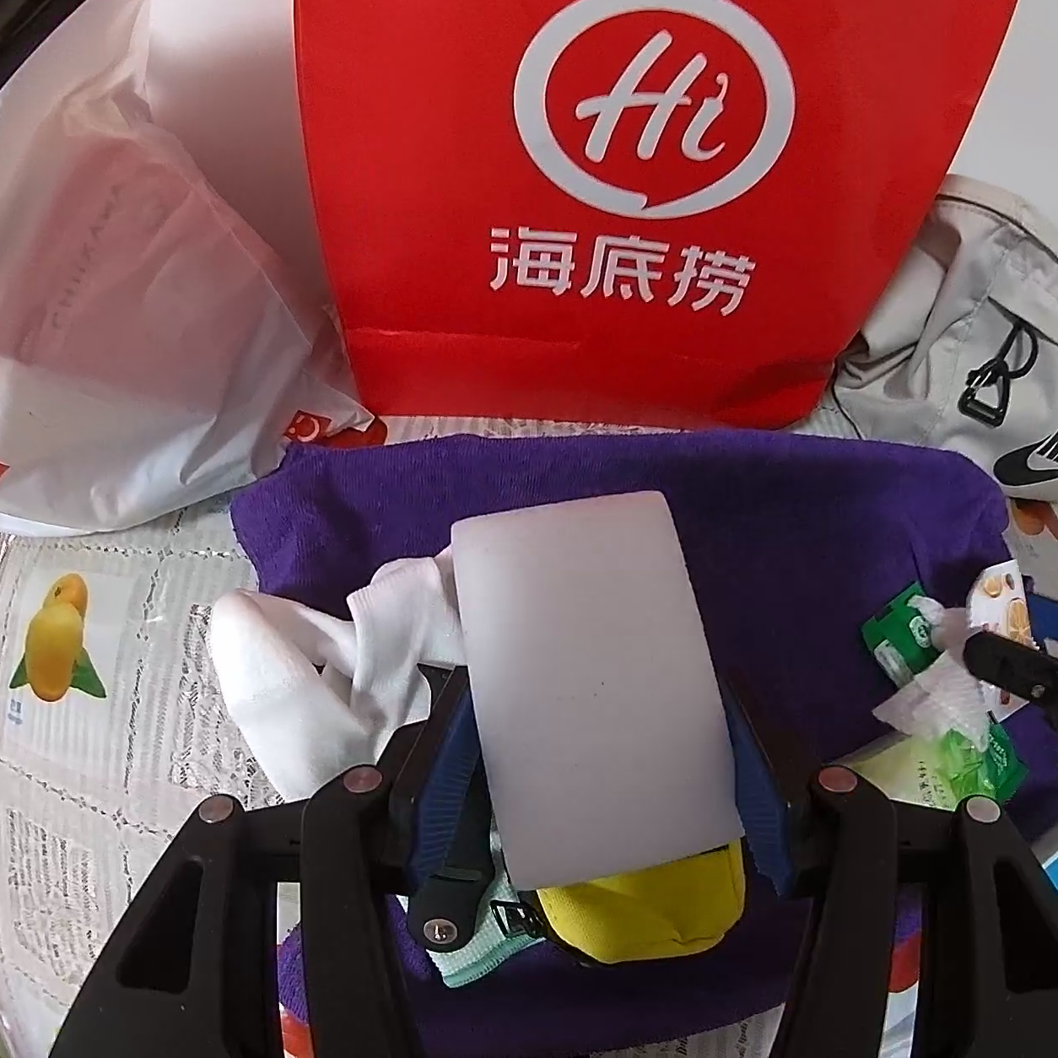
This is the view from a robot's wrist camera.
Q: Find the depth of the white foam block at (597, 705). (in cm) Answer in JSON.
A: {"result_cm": 9.9}
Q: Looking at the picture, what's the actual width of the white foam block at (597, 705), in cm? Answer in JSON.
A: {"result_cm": 5.0}
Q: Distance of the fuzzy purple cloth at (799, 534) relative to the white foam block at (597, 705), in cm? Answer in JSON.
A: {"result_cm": 16.8}
